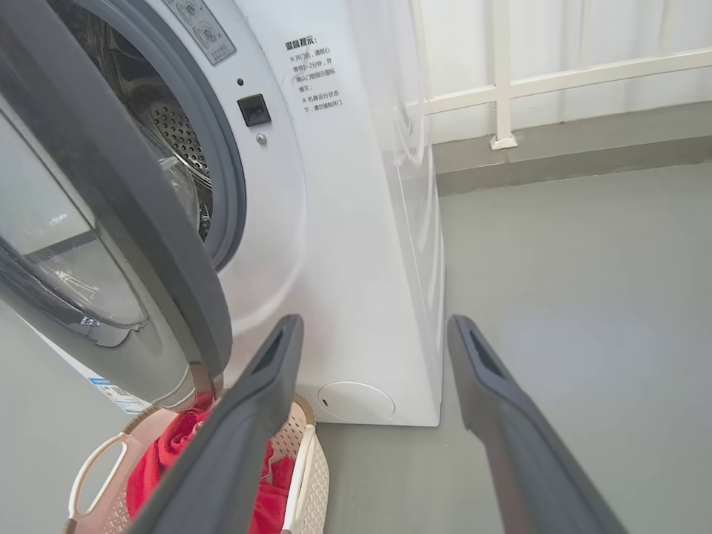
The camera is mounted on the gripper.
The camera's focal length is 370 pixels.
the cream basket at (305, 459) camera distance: 37 centimeters
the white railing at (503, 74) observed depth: 91 centimeters
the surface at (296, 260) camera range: 35 centimeters
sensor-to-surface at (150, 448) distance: 46 centimeters
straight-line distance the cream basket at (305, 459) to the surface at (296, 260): 21 centimeters
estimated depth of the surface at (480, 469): 44 centimeters
